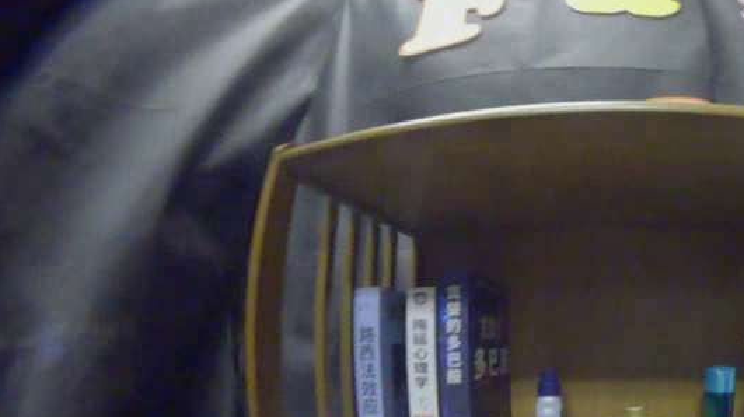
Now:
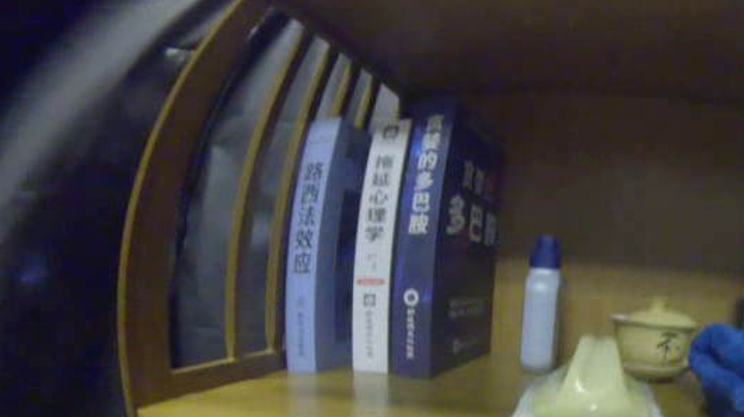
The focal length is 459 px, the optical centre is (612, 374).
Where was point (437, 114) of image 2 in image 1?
[454, 284]
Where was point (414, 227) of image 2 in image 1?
[451, 378]
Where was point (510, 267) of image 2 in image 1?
[522, 388]
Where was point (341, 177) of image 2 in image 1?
[387, 335]
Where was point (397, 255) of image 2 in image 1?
[441, 399]
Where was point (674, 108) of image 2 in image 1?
[637, 239]
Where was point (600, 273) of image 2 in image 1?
[593, 386]
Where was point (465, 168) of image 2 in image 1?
[481, 324]
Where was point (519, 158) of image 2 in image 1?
[518, 295]
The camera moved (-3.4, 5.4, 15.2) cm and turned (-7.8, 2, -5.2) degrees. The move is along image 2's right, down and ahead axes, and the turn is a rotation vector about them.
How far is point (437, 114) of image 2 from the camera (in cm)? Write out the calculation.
Match in image 1: (454, 284)
Lens distortion: too large to triangulate
Depth by eye ≈ 30.5 cm
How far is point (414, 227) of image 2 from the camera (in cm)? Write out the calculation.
Match in image 1: (451, 378)
Lens distortion: too large to triangulate
Depth by eye ≈ 32.6 cm
